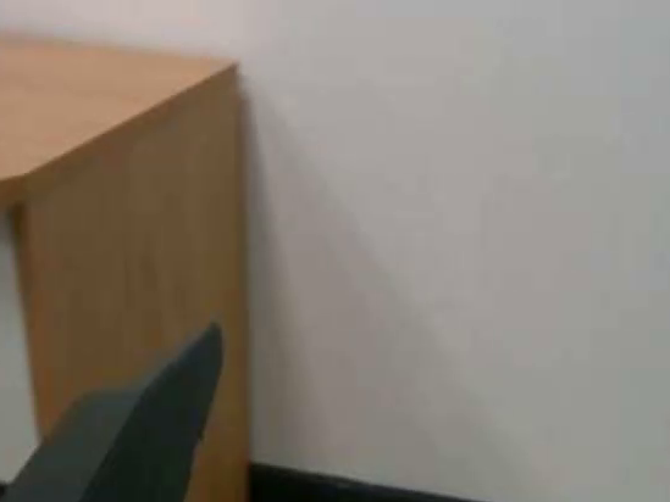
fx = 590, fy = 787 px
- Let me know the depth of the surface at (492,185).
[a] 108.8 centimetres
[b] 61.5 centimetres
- [b] 61.5 centimetres
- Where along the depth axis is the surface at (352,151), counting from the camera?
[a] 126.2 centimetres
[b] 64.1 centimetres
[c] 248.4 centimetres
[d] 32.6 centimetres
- [b] 64.1 centimetres
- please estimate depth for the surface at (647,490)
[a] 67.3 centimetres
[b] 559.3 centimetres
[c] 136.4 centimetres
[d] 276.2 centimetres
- [a] 67.3 centimetres
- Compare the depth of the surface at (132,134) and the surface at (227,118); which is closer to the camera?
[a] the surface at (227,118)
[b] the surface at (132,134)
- [b] the surface at (132,134)
